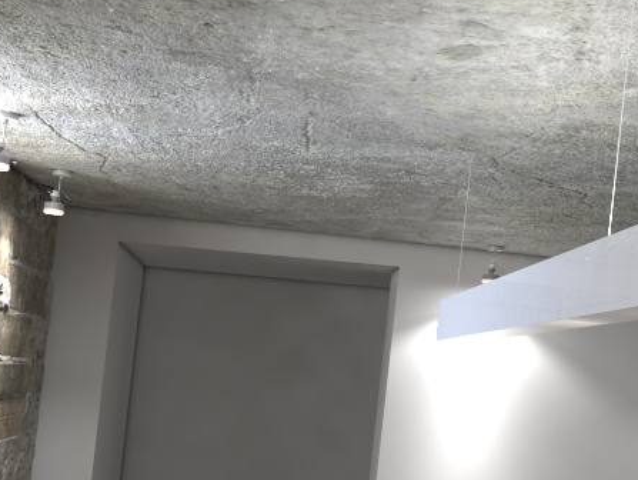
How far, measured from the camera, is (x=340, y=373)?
7.14 m

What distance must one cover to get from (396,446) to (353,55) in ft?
11.1

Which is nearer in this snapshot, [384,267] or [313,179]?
[313,179]

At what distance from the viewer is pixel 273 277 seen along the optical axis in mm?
7172

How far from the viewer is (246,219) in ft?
18.4

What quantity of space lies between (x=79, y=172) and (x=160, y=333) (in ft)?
8.40

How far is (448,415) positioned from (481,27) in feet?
11.9

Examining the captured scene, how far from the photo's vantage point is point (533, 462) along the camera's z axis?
578cm

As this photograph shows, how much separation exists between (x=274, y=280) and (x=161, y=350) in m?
0.75

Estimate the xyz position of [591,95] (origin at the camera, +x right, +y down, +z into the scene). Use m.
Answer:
(0.57, -0.30, 2.79)

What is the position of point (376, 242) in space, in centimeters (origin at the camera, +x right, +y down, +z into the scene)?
(26, 1, 585)

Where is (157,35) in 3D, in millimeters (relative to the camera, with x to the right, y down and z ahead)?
(-331, -418, 2612)

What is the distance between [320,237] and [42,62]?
2.99 meters

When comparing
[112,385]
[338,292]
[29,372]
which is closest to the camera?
[29,372]

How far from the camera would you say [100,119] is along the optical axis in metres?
3.59

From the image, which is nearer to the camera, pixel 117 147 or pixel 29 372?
pixel 117 147

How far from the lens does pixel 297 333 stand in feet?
23.4

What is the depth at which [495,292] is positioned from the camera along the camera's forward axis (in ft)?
8.91

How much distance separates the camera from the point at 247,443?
7.07 m

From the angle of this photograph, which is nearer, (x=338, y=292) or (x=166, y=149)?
(x=166, y=149)

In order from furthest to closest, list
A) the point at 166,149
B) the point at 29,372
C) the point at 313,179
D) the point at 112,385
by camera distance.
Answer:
the point at 112,385 > the point at 29,372 > the point at 313,179 > the point at 166,149

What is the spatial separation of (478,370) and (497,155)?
7.89ft

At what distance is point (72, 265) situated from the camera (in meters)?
5.76
